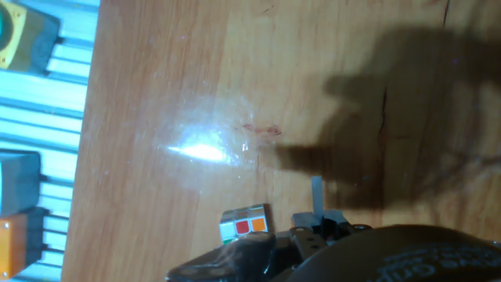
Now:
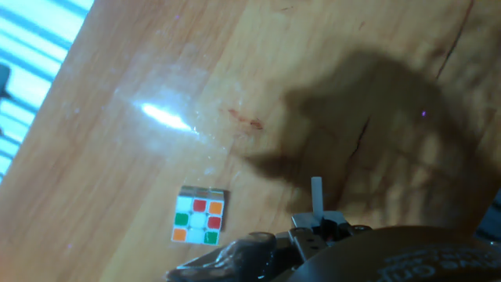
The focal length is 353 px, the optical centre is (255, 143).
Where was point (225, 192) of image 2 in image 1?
[265, 205]
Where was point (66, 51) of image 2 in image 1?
[81, 121]
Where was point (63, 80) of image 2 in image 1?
[86, 148]
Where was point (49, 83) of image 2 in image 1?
[76, 155]
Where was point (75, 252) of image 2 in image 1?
out of view
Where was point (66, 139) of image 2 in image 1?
[106, 200]
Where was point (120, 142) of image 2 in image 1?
[153, 189]
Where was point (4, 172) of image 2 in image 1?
[63, 249]
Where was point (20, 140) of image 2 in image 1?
[68, 216]
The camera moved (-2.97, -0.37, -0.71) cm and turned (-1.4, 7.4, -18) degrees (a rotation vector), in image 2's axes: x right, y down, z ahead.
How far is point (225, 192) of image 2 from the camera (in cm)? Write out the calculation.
Same point in image 1: (265, 205)
Lens distortion: small
Corrected for the turn = (265, 205) rotated by (1.4, -7.4, 18) degrees = (202, 190)
Parallax in x = 202 - 225 = -23 px
Pixels from centre = 202 - 255 = -53 px
Depth = (focal length × move right - pixels from centre × move ahead) / parallax = (353 × (-2.97) - (-53) × (-0.71)) / (-23) = (-1048.41 - 37.63) / (-23) = -1086.04 / (-23) = 47.2 cm
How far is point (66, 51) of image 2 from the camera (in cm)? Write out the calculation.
Same point in image 1: (81, 121)
Lens distortion: small
Corrected for the turn = (81, 121) rotated by (1.4, -7.4, 18) degrees = (39, 46)
Parallax in x = 39 - 66 = -27 px
Pixels from centre = 39 - 255 = -216 px
Depth = (focal length × move right - pixels from centre × move ahead) / parallax = (353 × (-2.97) - (-216) × (-0.71)) / (-27) = (-1048.41 - 153.36) / (-27) = -1201.77 / (-27) = 44.5 cm
